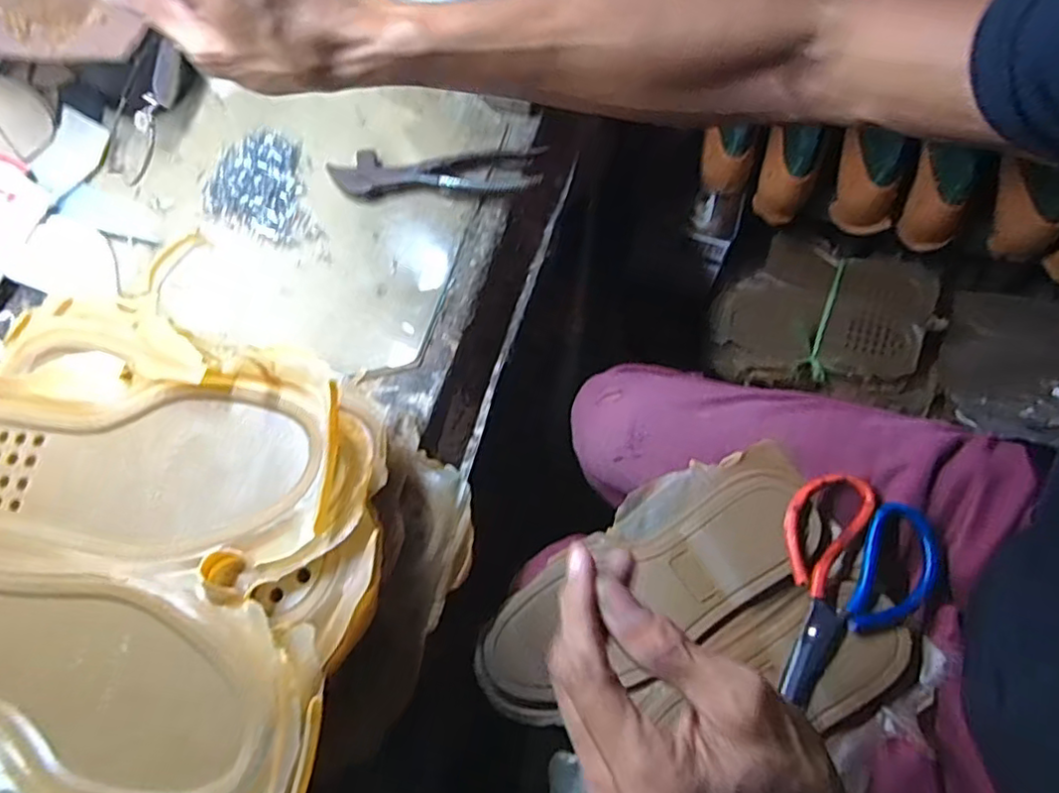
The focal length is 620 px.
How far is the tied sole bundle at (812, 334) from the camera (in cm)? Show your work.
Opposite edges: (723, 289), (938, 327)
Physical size ≈ 34.6 cm
Size in the image = √((938 - 723)² + (327 - 289)²) = 218 px
Depth = focal length · physical size / size in the image = 620 · 34.6 / 218 = 98.4 cm
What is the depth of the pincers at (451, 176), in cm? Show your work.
Opposite edges: (329, 175), (542, 172)
Physical size ≈ 18.7 cm
Size in the image = √((542 - 329)² + (175 - 172)²) = 213 px
Depth = focal length · physical size / size in the image = 620 · 18.7 / 213 = 54.4 cm
